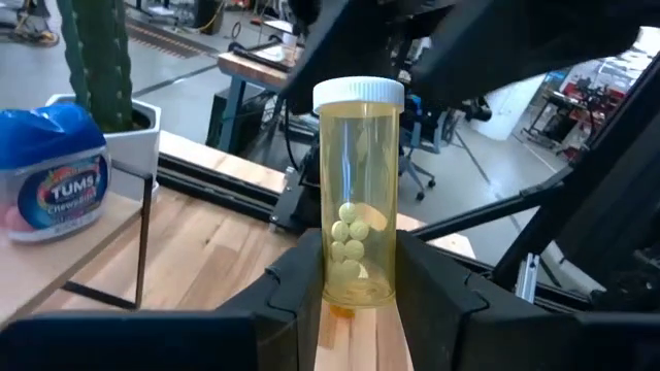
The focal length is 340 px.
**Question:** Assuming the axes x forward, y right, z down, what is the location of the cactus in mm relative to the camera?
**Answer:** (380, -272, -175)

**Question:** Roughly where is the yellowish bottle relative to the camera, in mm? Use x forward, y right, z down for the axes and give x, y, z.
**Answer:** (93, 7, -24)

